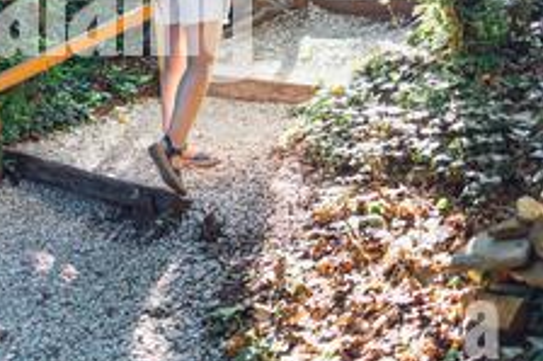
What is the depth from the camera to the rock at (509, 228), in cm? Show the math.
Edges: (488, 229), (529, 229)
True span parallel to the image plane: about 16.3 cm
Apparent span = 529 - 488 = 41 px
Focal length: about 1230 px
Depth = focal length * true span / apparent span = 1230 * 16.3 / 41 = 489.0 cm
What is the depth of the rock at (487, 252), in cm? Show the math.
Edges: (458, 250), (530, 258)
True span parallel to the image plane: about 28.2 cm
Apparent span = sqrt((530 - 458)^2 + (258 - 250)^2) = 72 px
Depth = focal length * true span / apparent span = 1230 * 28.2 / 72 = 481.8 cm
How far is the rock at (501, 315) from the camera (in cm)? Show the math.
Edges: (468, 313), (524, 313)
True span parallel to the image plane: about 21.2 cm
Apparent span = 524 - 468 = 56 px
Depth = focal length * true span / apparent span = 1230 * 21.2 / 56 = 465.6 cm
